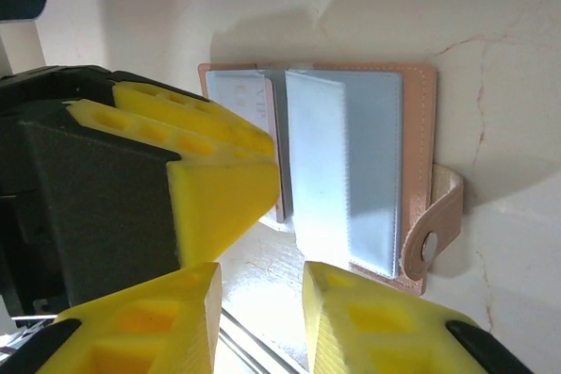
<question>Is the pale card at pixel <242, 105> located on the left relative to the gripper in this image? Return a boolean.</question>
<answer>true</answer>
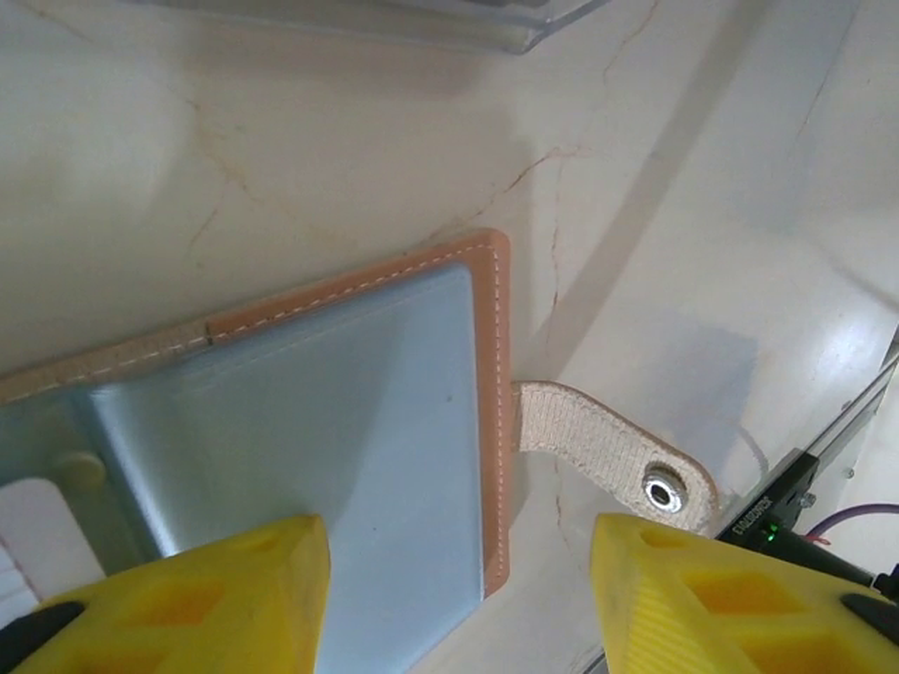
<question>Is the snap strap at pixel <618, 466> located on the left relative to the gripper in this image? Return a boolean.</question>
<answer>false</answer>
